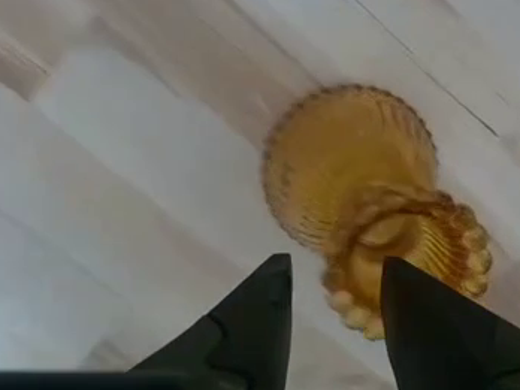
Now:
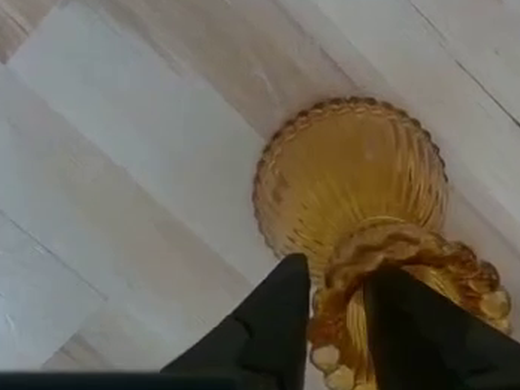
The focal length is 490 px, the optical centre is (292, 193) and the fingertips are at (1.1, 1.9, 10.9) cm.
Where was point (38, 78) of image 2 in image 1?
[59, 112]
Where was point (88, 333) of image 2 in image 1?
[112, 336]
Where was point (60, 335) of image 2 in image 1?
[88, 339]
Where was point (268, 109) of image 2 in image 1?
[261, 124]
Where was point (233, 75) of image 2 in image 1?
[229, 97]
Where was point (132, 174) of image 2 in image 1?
[140, 189]
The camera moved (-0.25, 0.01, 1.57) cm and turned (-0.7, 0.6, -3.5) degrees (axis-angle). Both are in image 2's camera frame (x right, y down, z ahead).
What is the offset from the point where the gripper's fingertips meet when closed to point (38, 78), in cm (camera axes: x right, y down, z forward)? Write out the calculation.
Match in image 1: (59, 112)
Lens distortion: small
With the camera's turn undone = (59, 112) rotated by (0.7, -0.6, 3.5) degrees = (58, 91)
Disparity in x = 58 - 38 = 20 px
Pixels from centre = 58 - 292 = -234 px
Depth = (focal length * move right - pixels from centre * move ahead) / disparity = (490 * (-0.25) - (-234) * 1.57) / 20 = (-122.5 - (-367.38)) / 20 = 244.88 / 20 = 12.2 cm
Right of the camera = (x - centre x) * depth / focal length = (38 - 292) * 12.2 / 490 = -6.3 cm
Down from the camera = (y - centre y) * depth / focal length = (78 - 193) * 12.2 / 490 = -2.9 cm
Offset = (right, down, depth) - fingertips = (-6.3, -2.9, 12.2) - (1.1, 1.9, 10.9) = (-7.4, -4.8, 1.3) cm
Between the fingers? no
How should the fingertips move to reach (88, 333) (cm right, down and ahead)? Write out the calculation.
Match in image 1: (112, 336)
Lens distortion: small
With the camera's turn undone = (112, 336) rotated by (0.7, -0.6, 3.5) degrees = (99, 319)
Disparity in y = 319 - 333 = -14 px
Pixels from centre = 319 - 193 = 126 px
Depth = (focal length * move down - pixels from centre * move ahead) / disparity = (490 * 0.01 - 126 * 1.57) / (-14) = (4.9 - 197.82) / (-14) = -192.92 / (-14) = 13.8 cm
Right of the camera = (x - centre x) * depth / focal length = (88 - 292) * 13.8 / 490 = -5.7 cm
Down from the camera = (y - centre y) * depth / focal length = (333 - 193) * 13.8 / 490 = 3.9 cm
Offset = (right, down, depth) - fingertips = (-5.7, 3.9, 13.8) - (1.1, 1.9, 10.9) = (-6.8, 2.0, 2.9) cm
Between the fingers? no
